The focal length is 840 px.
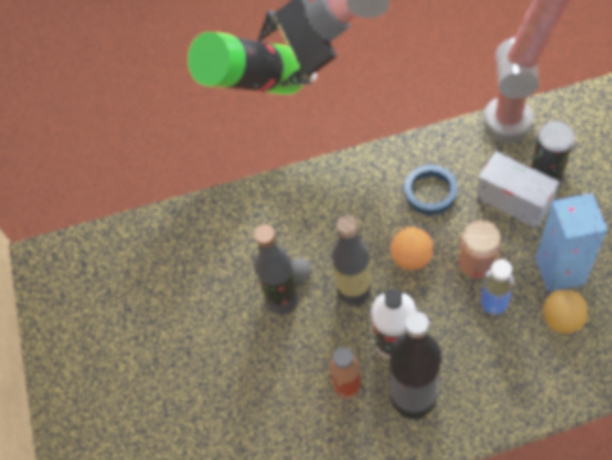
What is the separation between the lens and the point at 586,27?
8.757 ft

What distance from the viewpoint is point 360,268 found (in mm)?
1357

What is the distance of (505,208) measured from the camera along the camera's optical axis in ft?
4.992

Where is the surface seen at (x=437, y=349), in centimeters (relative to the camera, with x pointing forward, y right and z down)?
(120.1, 19.2, 17.3)

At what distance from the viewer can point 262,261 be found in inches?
52.62

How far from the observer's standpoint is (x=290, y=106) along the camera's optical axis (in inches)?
102.89

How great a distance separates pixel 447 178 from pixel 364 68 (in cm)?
118.2

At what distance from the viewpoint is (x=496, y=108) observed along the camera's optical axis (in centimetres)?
158.7

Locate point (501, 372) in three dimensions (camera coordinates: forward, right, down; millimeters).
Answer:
(1379, 329, 238)

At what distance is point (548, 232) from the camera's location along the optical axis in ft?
4.490

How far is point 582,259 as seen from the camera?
1354mm

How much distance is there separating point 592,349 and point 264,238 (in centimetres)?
58.6

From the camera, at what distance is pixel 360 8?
4.591ft

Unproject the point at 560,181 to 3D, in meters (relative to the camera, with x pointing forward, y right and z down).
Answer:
(1.551, 0.483, -0.092)
